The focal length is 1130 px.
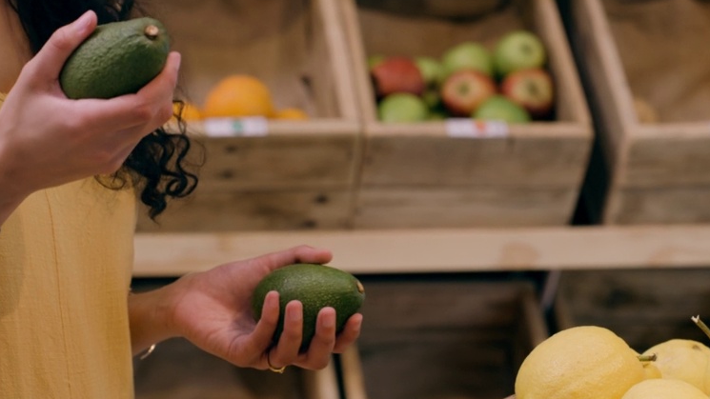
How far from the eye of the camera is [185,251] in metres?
2.18

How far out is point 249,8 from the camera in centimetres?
264

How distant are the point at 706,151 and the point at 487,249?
47cm

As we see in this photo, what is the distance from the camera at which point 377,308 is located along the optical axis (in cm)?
255

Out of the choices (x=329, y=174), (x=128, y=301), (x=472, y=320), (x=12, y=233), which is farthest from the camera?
(x=472, y=320)

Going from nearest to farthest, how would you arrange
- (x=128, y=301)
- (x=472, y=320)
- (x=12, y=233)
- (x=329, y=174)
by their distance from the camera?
(x=12, y=233) → (x=128, y=301) → (x=329, y=174) → (x=472, y=320)

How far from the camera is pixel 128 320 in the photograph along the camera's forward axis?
130 centimetres

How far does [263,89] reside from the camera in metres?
2.36

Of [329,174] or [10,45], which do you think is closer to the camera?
[10,45]

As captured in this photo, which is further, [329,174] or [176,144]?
[329,174]

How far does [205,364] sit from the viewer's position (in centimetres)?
254

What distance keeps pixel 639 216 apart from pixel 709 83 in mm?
557

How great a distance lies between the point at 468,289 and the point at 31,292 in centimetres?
156

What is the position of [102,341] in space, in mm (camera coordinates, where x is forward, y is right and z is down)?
(1222, -274, 154)

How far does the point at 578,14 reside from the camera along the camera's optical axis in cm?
247

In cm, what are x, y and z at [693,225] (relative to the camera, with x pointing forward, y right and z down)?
(230, 69, 5)

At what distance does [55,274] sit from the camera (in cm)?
115

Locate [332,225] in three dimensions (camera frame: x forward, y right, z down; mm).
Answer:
(2236, -45, 51)

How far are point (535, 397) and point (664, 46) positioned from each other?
1.88 meters

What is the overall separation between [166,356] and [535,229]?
88 centimetres

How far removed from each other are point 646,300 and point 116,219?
1.62 m

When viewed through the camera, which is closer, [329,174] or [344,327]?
[344,327]

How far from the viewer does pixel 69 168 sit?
3.02ft
